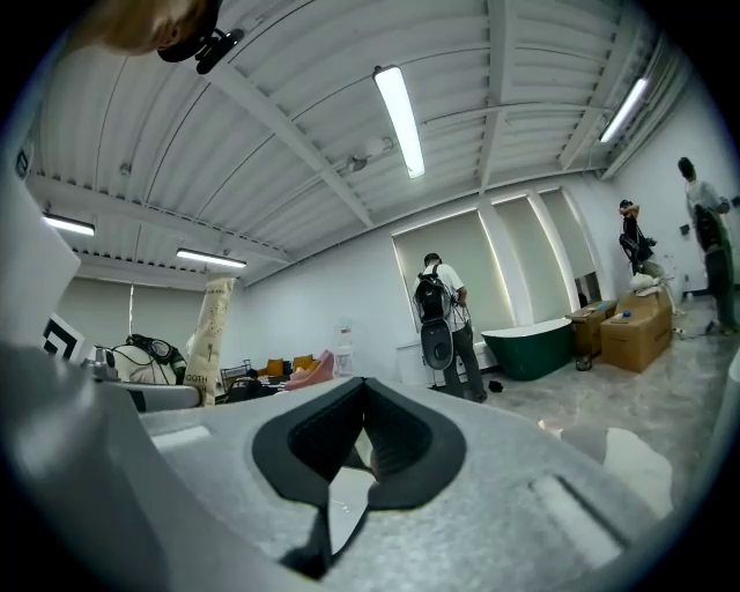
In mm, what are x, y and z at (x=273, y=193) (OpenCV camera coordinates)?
(-1180, -1269, 1908)

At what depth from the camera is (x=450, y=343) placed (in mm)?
1479

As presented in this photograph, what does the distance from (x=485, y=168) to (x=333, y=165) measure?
2.096 m

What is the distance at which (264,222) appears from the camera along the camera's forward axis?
2.391 metres

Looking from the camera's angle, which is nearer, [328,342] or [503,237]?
[503,237]

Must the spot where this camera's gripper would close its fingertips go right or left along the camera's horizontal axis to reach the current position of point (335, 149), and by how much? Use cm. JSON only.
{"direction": "left", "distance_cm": 31.7}

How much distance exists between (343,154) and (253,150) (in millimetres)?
943

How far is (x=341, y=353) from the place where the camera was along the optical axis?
8.825 feet

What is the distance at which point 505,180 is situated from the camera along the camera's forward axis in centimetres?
211.0

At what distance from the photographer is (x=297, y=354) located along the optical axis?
3428 millimetres

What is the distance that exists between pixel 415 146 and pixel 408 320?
234.9 cm

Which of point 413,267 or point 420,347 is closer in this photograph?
point 420,347

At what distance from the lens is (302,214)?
2.493 m

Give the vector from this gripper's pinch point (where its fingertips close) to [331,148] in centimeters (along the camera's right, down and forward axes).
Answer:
(-36.1, -157.4, 141.3)

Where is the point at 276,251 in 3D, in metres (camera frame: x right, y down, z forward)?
(-1.772, -0.832, 3.219)

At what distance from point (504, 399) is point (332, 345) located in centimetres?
275.0

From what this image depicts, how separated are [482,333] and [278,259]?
3.690 meters

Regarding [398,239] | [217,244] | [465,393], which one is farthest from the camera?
[398,239]

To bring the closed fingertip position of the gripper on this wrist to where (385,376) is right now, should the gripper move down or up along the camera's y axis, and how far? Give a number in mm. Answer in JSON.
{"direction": "down", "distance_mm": 1342}

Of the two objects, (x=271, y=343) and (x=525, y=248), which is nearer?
(x=525, y=248)

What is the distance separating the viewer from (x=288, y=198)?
2055 mm

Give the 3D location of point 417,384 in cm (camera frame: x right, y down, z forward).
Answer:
(66.9, 118.3, 208.7)

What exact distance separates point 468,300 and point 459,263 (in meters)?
0.619

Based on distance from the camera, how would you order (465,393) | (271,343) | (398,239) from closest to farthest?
(465,393) < (398,239) < (271,343)

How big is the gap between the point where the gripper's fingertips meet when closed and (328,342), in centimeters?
329.9

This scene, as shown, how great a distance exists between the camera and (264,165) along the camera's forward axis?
1.482 meters

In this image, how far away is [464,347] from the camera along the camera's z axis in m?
1.587
